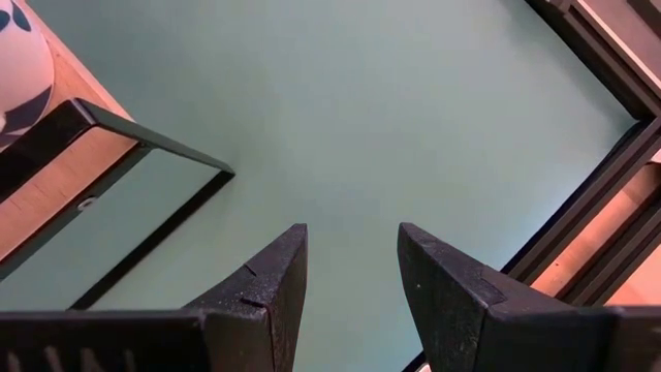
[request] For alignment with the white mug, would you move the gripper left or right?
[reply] left
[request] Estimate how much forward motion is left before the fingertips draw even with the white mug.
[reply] ~2.8 cm
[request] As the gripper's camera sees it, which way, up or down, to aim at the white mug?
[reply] up
